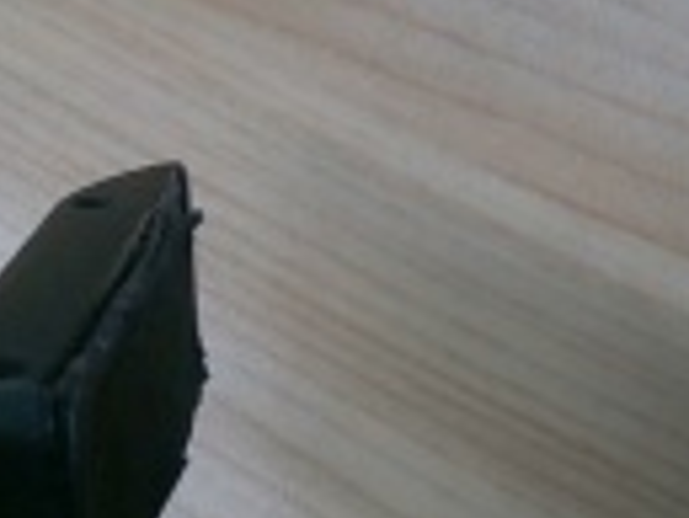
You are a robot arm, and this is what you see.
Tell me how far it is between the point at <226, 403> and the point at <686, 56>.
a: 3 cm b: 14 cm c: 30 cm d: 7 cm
d
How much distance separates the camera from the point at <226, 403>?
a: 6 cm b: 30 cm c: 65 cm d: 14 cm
d
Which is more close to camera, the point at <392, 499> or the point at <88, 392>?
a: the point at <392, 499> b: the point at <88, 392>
b
